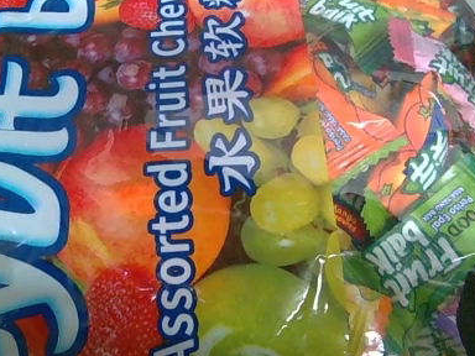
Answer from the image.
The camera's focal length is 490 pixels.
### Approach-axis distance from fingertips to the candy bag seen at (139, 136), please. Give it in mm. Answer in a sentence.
The along-axis distance from the fingertips to the candy bag seen at (139, 136) works out to 35 mm.

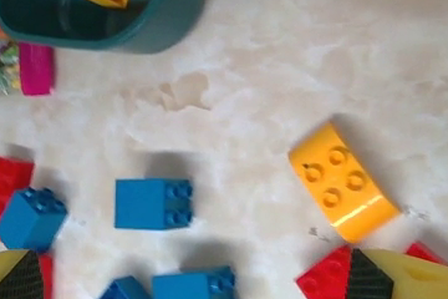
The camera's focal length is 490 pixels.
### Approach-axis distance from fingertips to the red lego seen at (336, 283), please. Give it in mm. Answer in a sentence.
The along-axis distance from the fingertips to the red lego seen at (336, 283) works out to 115 mm.

